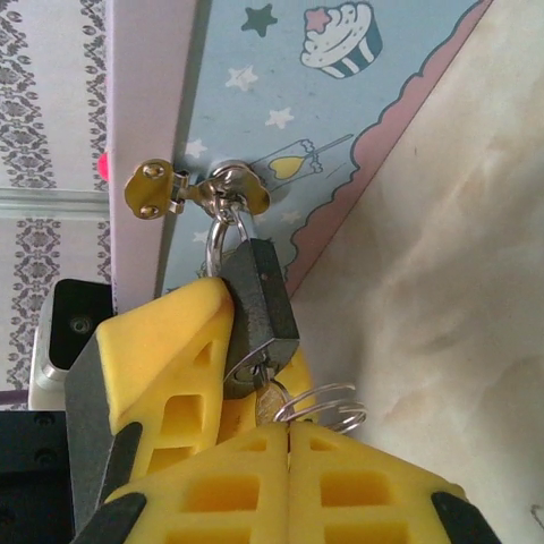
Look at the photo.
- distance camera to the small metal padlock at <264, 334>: 9.7 cm
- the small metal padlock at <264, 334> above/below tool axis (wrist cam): 1.9 cm up
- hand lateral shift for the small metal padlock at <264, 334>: 0.5 cm to the left
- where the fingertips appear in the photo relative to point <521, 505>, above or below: above
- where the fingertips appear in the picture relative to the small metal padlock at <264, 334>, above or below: below
